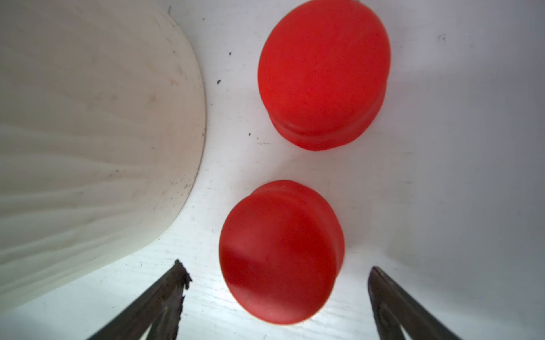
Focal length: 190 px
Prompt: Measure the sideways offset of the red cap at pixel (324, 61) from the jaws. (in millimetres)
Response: right: 23

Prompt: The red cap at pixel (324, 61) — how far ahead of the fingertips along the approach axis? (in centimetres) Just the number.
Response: 4.1

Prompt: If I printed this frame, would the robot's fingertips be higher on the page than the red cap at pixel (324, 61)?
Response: no

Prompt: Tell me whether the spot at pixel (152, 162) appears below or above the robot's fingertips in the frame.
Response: above

